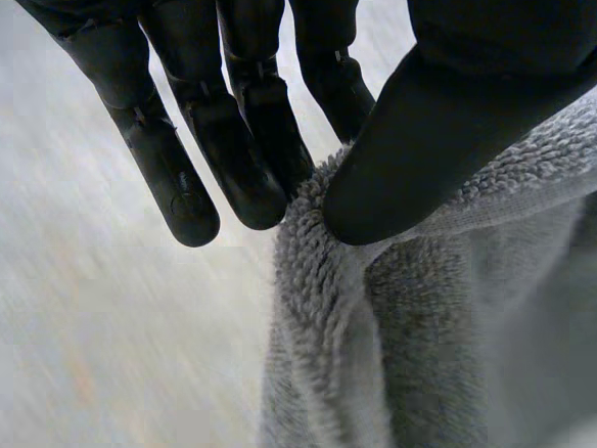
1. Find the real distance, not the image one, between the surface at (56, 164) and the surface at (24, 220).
110 mm
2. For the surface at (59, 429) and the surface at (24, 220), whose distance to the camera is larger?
the surface at (24, 220)
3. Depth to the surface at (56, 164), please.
682 mm
